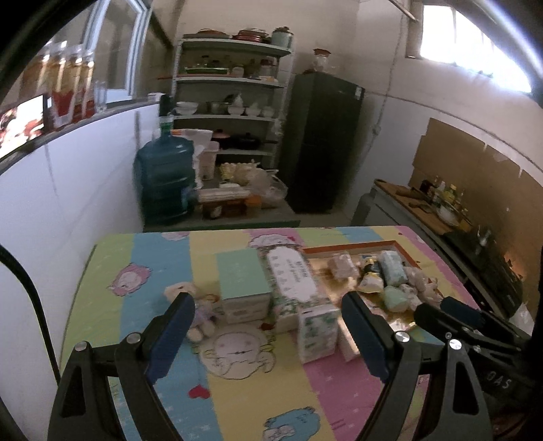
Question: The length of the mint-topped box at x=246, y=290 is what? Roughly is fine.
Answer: 11 cm

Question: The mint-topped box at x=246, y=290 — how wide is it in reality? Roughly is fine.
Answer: 6 cm

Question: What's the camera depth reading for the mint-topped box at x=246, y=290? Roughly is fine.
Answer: 26 cm

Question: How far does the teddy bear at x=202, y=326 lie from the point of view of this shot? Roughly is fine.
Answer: 25 cm

